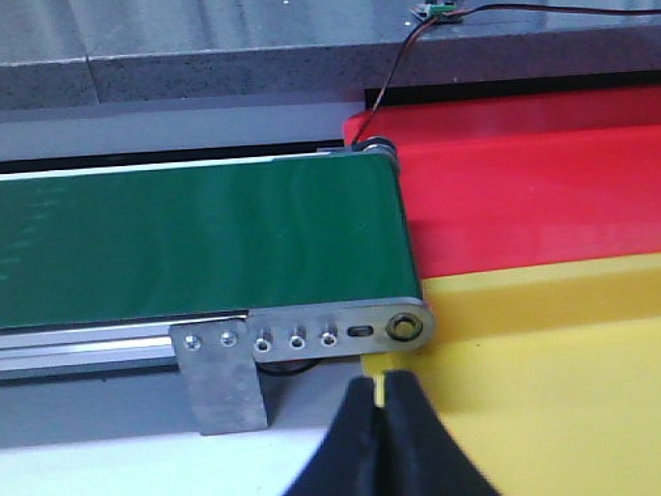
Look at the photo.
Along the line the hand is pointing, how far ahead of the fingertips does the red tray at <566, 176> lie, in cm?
Approx. 40.6 centimeters.
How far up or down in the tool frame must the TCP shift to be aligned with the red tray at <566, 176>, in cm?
It's 5.5 centimeters down.
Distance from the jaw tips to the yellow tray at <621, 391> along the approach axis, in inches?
I'd say 7.0 inches.
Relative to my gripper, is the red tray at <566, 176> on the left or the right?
Right, as far as I can tell.
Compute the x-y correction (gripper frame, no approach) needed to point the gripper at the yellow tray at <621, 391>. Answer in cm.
It's 11.6 centimeters right and 10.7 centimeters down.
